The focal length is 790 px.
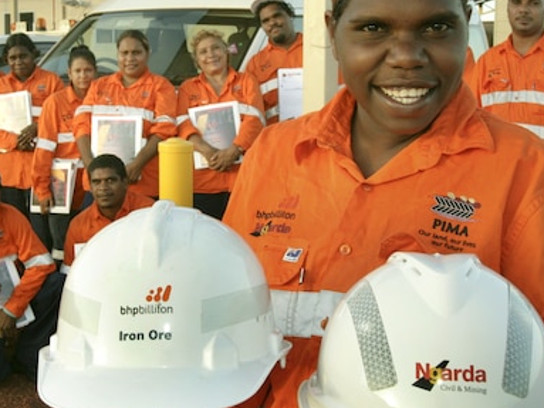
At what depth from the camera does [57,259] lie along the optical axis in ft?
18.6

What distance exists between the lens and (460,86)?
1543 millimetres

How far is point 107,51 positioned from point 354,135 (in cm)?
548

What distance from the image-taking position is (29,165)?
578 centimetres

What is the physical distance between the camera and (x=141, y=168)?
17.7ft

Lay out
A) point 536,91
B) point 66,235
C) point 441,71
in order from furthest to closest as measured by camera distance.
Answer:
point 66,235, point 536,91, point 441,71

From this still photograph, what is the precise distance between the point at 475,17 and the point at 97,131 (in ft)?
15.0

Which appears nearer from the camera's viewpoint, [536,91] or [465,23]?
[465,23]

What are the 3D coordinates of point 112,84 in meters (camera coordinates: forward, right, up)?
(5.39, -1.11, 0.83)

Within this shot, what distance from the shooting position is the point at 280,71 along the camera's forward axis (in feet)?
17.7

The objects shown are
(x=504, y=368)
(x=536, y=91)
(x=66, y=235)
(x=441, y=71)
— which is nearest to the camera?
(x=504, y=368)

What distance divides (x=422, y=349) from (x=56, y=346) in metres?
0.68

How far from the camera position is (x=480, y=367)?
119 centimetres

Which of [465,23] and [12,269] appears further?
[12,269]

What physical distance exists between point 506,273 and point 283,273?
0.40 m

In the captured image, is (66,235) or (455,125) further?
(66,235)

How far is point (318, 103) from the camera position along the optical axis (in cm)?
402

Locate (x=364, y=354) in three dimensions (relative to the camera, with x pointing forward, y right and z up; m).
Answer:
(1.25, 0.14, -0.23)

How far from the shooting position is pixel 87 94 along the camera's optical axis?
5469 mm

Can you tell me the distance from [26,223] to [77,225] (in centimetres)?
33

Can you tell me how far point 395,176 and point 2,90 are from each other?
4982 mm

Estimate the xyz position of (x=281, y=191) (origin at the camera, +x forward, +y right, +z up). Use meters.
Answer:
(1.63, 0.02, 0.03)

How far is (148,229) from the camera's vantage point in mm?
1375
